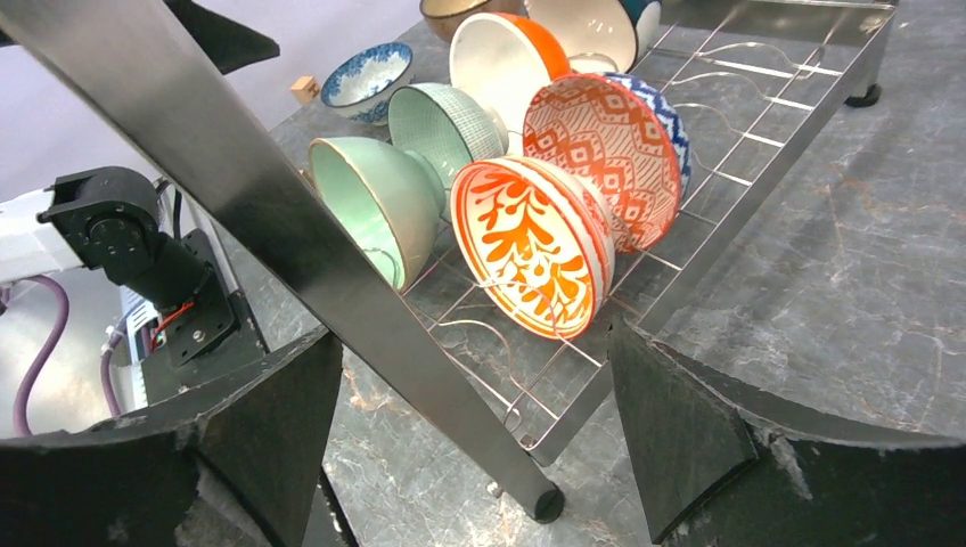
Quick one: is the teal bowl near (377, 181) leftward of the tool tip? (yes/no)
yes

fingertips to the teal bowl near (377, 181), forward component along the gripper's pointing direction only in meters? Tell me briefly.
About 0.151 m along the axis.

